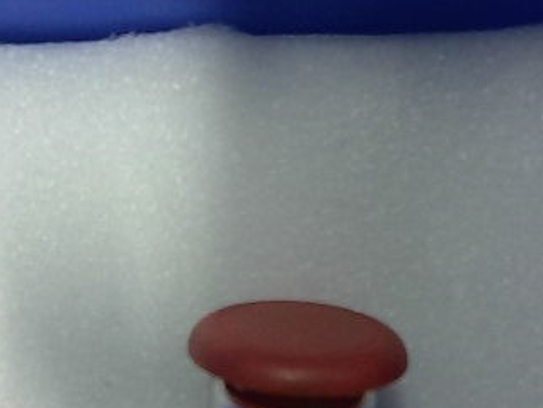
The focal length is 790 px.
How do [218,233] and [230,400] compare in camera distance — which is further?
[218,233]

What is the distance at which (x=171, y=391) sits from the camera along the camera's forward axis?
0.546 feet

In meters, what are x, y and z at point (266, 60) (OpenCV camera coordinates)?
(-0.001, -0.029, 0.159)

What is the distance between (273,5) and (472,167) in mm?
52

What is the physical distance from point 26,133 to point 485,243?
0.097 meters

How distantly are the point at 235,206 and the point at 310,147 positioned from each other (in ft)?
0.064

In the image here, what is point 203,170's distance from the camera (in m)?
0.161

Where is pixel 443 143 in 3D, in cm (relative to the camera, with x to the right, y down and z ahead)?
(3.5, -1.2, 16.2)

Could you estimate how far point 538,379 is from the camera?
0.167 meters

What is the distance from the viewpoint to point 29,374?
0.539 feet

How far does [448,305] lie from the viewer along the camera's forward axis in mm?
165

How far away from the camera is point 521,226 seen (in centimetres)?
16.4

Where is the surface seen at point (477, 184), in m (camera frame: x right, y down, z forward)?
(0.042, -0.004, 0.163)

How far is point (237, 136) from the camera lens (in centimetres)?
16.0

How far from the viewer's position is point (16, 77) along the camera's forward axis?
0.159 m

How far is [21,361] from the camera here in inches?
6.46

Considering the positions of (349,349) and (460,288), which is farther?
(460,288)

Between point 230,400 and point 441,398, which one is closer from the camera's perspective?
point 230,400

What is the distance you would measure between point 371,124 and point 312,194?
0.73 inches

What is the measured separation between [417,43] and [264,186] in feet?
0.140

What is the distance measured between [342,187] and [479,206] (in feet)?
0.093
